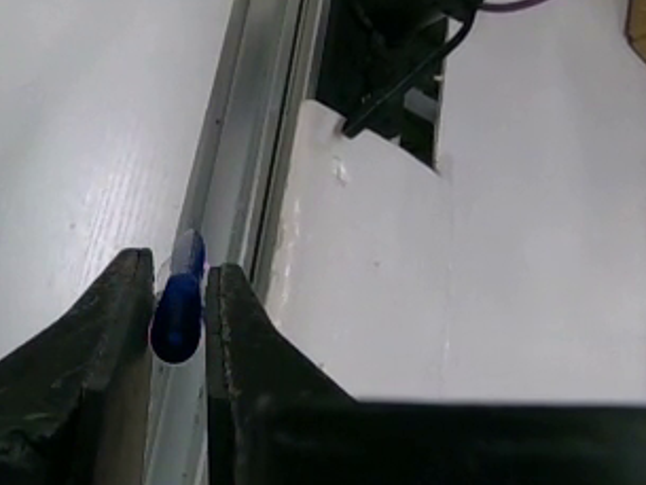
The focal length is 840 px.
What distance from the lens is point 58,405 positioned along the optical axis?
0.260 ft

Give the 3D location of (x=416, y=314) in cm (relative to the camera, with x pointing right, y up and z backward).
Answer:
(6.0, -4.7, -57.6)

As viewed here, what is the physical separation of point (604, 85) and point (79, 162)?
0.552 m

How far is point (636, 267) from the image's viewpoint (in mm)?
772

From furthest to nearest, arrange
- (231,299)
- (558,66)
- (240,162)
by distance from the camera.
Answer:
(558,66)
(240,162)
(231,299)

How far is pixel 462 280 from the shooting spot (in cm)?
61.8

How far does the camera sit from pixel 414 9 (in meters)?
0.561

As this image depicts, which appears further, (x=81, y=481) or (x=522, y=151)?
(x=522, y=151)

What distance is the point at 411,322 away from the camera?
571mm

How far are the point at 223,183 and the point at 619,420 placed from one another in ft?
1.551

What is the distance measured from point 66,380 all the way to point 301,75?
1.588 ft

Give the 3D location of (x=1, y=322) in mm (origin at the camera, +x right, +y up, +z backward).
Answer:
(-157, -40, -393)

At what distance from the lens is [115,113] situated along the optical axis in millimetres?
459

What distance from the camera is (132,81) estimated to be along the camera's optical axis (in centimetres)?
47.1

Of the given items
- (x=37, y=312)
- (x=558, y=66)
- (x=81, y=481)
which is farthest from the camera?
(x=558, y=66)

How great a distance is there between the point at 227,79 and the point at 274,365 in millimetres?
445

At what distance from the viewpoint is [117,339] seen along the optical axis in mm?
102

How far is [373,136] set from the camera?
582 mm

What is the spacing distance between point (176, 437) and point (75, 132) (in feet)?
0.583

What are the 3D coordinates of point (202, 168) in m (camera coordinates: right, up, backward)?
(-0.073, 0.044, -0.493)

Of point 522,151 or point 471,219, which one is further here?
point 522,151

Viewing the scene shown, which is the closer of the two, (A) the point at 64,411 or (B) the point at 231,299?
(A) the point at 64,411
